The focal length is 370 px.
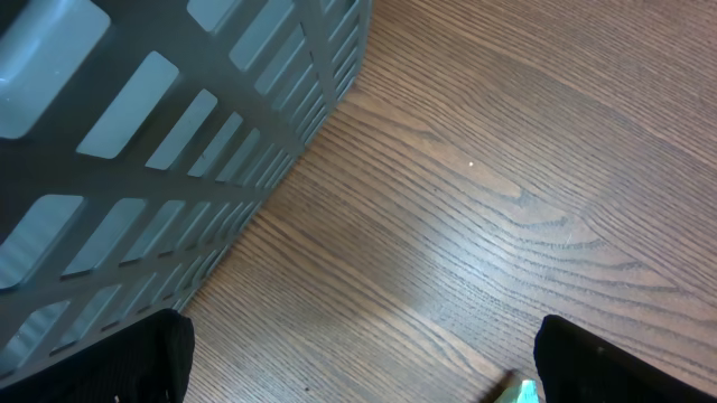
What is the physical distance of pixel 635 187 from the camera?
0.899 feet

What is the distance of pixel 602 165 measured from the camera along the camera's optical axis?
0.276 m

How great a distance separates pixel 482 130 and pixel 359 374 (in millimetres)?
211

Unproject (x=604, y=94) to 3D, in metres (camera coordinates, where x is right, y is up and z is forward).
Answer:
(0.190, 0.084, 0.280)

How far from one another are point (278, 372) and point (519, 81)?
0.968 ft

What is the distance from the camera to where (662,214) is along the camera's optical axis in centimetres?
27.2

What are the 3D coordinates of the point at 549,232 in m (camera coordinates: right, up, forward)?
(0.144, -0.023, 0.275)

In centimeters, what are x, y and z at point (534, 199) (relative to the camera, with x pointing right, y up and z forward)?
(13.4, 0.2, 27.8)

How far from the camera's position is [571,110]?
0.280 m

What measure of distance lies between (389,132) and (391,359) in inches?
6.90

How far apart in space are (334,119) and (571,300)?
0.229 meters

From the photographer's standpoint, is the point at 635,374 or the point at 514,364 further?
the point at 514,364

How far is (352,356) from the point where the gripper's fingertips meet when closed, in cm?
20.2

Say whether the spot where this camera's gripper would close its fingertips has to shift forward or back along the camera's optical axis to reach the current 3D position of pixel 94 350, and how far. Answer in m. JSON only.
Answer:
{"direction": "back", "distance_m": 0.026}

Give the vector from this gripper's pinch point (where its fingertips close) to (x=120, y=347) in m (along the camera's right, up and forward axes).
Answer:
(-0.047, 0.005, -0.023)

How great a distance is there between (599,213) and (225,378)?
316 millimetres

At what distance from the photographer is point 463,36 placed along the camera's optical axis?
0.289 metres

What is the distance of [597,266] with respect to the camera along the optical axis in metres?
0.272

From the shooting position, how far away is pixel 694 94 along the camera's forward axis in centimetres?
27.6

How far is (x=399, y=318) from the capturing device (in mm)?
278

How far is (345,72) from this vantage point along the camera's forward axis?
240 millimetres

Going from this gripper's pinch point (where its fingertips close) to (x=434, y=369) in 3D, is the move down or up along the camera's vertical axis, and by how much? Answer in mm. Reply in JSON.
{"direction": "down", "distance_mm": 93}

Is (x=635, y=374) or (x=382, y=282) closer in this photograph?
(x=635, y=374)

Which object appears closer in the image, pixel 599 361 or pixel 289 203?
pixel 599 361

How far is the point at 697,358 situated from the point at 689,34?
245mm
